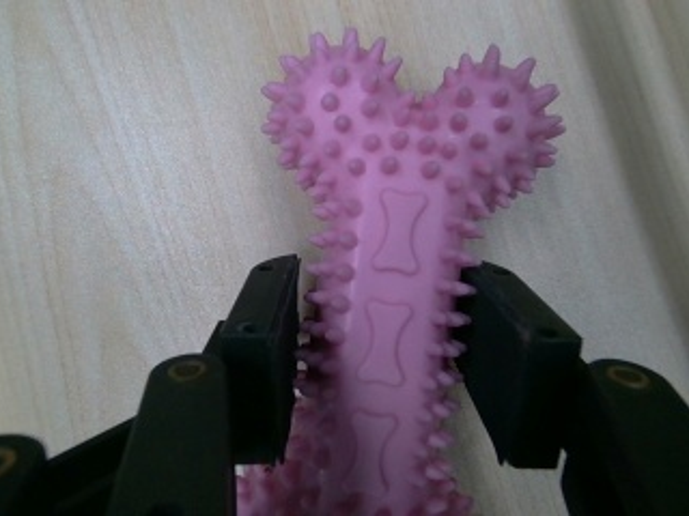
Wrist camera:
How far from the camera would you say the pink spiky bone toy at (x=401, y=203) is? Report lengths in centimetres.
Looks like 7.7 centimetres.
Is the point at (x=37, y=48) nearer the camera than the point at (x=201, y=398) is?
no
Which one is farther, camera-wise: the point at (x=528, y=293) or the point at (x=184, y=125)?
The point at (x=184, y=125), it's more distant.
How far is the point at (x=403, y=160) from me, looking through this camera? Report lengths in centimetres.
7.8 centimetres or so.
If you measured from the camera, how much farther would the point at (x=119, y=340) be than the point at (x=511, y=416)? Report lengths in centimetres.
The point at (x=119, y=340) sits 4.3 centimetres further back.
